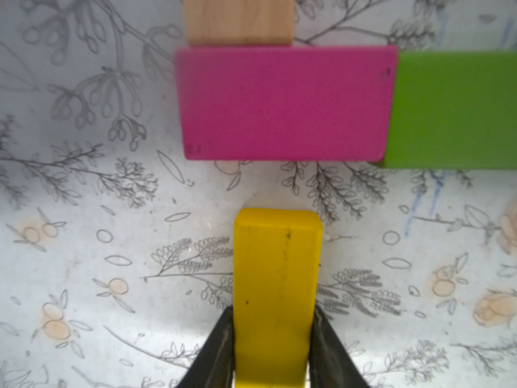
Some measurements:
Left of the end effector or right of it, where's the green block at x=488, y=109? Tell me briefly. Looks like right.
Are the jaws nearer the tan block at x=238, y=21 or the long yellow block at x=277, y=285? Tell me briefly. I'd say the long yellow block.
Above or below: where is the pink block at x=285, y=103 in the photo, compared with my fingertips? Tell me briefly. The pink block at x=285, y=103 appears above the fingertips in the photo.
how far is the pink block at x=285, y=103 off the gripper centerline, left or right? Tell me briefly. 3 millimeters right, roughly.
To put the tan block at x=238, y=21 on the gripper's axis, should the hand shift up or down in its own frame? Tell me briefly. It's up in the gripper's frame.
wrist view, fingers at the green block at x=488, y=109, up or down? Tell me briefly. The gripper should go up.
